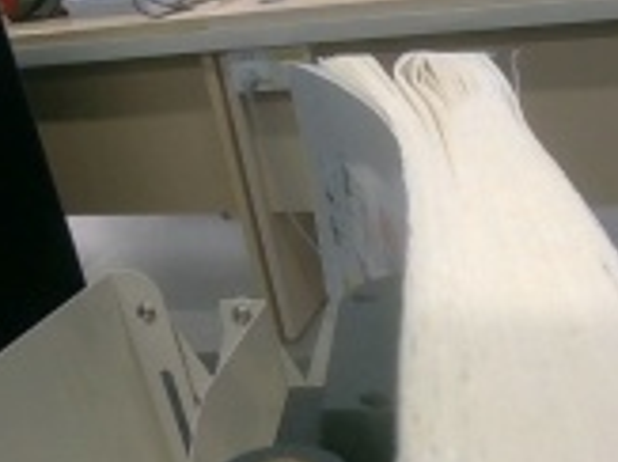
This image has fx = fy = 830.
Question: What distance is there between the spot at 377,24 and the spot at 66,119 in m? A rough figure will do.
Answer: 0.7

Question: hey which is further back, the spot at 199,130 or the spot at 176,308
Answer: spot at 176,308

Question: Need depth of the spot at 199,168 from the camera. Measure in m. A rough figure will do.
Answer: 1.8

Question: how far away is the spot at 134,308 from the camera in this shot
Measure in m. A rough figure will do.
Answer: 0.4

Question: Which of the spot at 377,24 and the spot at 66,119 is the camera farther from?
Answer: spot at 66,119

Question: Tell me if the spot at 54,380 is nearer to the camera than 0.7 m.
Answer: yes

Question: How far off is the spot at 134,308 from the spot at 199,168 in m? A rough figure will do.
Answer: 1.4

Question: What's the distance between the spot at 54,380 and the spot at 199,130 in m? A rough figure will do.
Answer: 1.4

